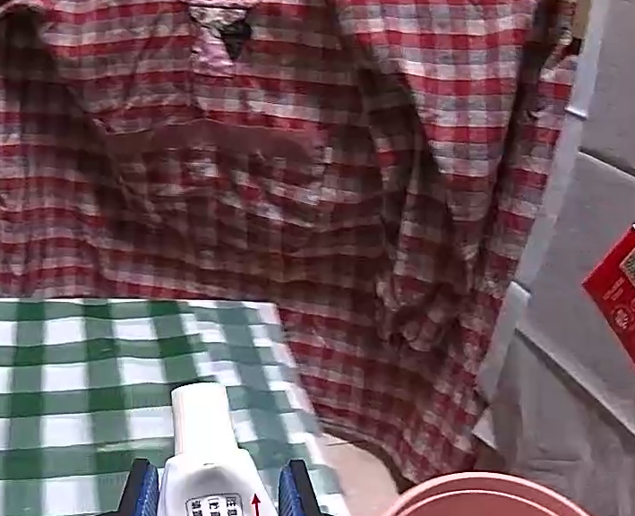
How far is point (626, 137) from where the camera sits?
1.402ft

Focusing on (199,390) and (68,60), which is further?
(68,60)

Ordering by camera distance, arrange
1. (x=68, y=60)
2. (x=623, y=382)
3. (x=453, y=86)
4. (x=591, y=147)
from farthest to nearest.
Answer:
(x=68, y=60)
(x=453, y=86)
(x=591, y=147)
(x=623, y=382)

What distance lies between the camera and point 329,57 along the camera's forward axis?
61.0cm

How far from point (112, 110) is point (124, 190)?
0.413 feet

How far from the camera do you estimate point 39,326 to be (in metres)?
0.42

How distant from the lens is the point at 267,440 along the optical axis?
364 millimetres

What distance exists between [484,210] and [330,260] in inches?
9.60

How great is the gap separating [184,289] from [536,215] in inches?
20.26

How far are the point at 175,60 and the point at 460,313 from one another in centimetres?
46.9

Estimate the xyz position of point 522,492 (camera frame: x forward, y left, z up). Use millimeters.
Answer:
(421, -184, -191)

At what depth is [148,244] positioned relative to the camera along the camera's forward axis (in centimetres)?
79.3

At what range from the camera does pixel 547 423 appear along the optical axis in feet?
1.62

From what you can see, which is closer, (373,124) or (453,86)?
(453,86)

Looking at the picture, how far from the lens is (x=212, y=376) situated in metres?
0.41

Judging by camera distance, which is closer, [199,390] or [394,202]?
[199,390]

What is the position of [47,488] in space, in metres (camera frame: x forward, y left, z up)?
(0.287, 0.163, -0.140)

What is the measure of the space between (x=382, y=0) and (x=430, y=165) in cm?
17.9

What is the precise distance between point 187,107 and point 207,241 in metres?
0.19

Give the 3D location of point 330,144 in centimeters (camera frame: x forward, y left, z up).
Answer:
(64.8, -1.8, 13.5)

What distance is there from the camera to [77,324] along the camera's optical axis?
1.431 feet

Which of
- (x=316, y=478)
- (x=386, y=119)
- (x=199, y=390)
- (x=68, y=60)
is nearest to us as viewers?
(x=199, y=390)

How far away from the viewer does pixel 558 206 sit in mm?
505
